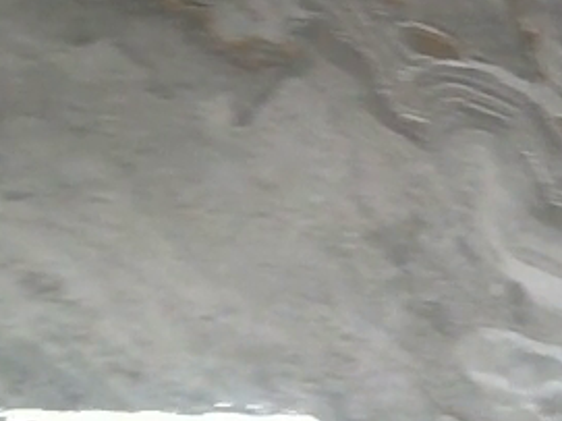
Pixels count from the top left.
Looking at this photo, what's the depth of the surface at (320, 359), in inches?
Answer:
~6.5 inches
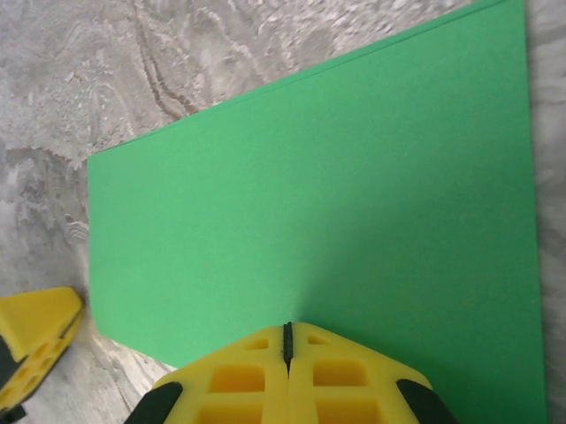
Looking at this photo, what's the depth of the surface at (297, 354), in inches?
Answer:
~2.9 inches
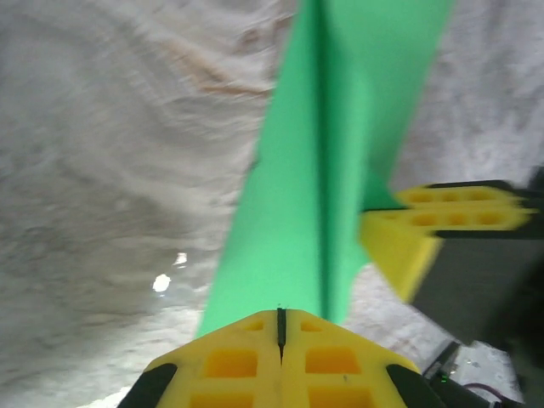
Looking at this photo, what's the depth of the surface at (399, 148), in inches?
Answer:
~7.0 inches
